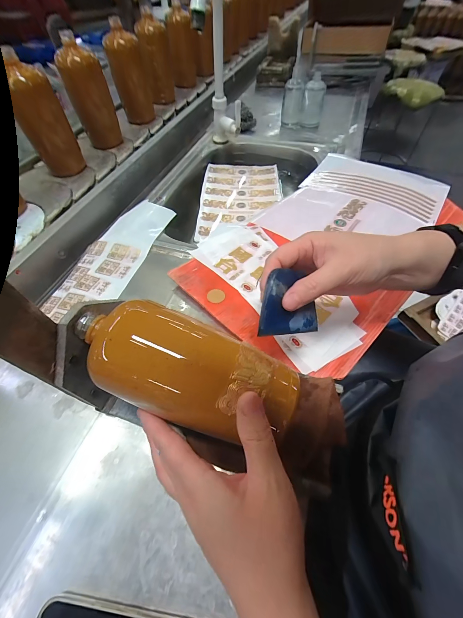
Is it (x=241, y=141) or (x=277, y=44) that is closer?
(x=241, y=141)

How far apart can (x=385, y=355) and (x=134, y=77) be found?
86.4cm

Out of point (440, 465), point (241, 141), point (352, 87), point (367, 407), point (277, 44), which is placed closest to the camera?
point (440, 465)

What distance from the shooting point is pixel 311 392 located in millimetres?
249

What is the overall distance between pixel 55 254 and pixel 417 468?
55.3 cm

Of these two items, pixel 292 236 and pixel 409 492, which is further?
pixel 292 236

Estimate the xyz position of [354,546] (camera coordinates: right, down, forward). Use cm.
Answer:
(12.3, 23.7, 25.6)

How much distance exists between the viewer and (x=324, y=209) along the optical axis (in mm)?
486

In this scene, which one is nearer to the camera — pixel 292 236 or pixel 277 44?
pixel 292 236

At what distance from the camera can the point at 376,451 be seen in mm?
254

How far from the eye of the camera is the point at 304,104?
2.282 ft

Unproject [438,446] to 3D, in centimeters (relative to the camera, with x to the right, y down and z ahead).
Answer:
(12.9, 8.6, 16.0)

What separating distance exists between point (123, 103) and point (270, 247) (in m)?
0.618

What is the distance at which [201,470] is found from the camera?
0.570 ft

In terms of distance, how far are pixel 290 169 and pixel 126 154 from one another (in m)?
0.411

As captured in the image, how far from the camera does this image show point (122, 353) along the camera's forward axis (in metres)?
0.205

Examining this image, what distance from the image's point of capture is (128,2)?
0.741 metres

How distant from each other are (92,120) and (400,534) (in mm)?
815

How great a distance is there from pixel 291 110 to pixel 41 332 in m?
0.820

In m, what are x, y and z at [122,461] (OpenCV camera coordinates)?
(-0.114, 0.159, 0.268)

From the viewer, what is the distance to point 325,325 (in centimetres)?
33.9

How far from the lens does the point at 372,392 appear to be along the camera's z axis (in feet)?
1.149

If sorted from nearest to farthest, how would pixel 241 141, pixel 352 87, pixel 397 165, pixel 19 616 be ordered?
pixel 19 616 < pixel 241 141 < pixel 352 87 < pixel 397 165
